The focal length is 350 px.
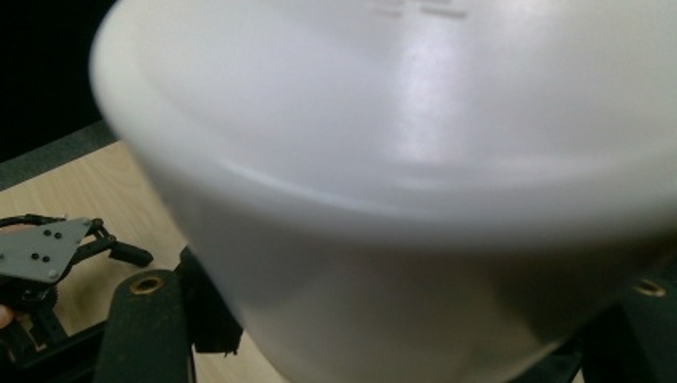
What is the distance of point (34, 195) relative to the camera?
435mm

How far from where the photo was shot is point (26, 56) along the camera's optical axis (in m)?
1.019

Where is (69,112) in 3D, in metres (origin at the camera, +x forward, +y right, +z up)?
(1.188, -0.927, 0.272)

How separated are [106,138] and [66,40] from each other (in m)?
0.379

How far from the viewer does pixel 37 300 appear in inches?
11.40

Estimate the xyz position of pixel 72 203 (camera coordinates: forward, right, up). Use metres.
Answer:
(0.427, -0.329, -0.015)

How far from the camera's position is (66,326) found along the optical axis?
0.332 meters

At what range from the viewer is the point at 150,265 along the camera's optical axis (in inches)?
14.77

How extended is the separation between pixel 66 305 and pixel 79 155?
1186 mm

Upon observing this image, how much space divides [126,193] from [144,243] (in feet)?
0.288

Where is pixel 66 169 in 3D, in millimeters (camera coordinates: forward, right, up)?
(466, -367, 29)

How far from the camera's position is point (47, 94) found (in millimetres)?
1110

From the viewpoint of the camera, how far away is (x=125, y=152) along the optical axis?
49.0cm

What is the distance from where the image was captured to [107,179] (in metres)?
0.455

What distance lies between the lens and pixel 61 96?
3.748ft

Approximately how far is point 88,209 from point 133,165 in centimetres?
8.2

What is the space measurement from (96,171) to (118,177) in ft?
0.123
